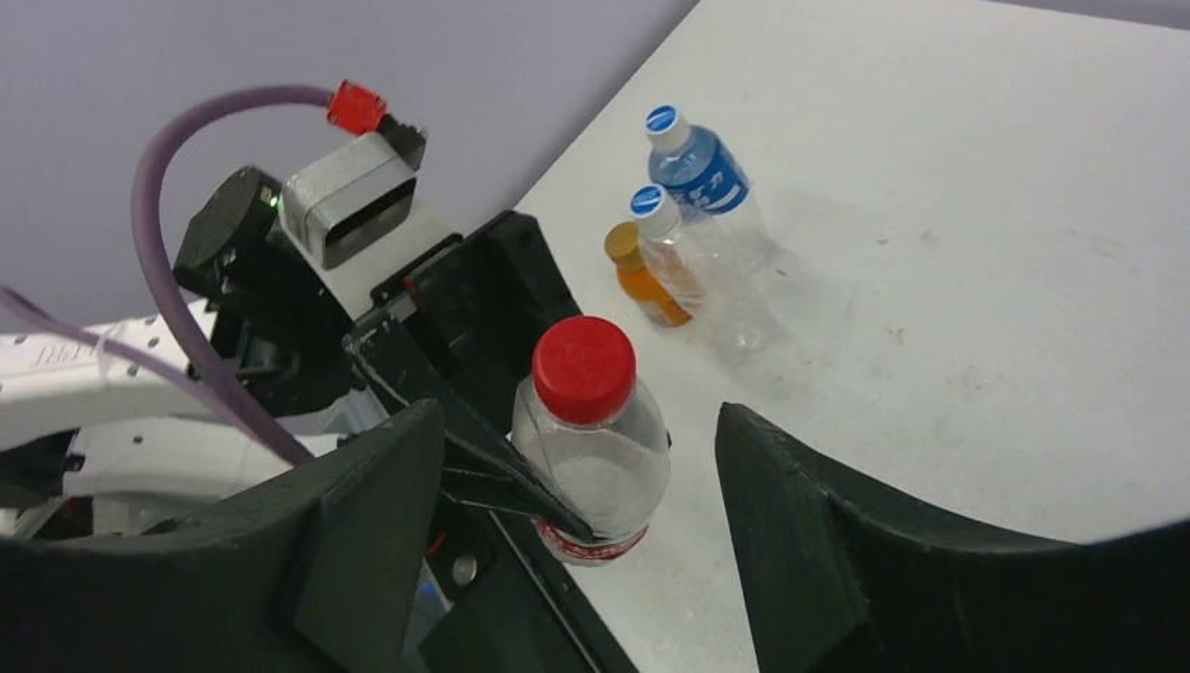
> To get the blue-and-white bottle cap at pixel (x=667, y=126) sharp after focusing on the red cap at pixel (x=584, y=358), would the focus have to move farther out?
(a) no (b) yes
b
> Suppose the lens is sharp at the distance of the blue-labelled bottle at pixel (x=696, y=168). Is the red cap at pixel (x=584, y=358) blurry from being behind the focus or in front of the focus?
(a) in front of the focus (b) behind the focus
a
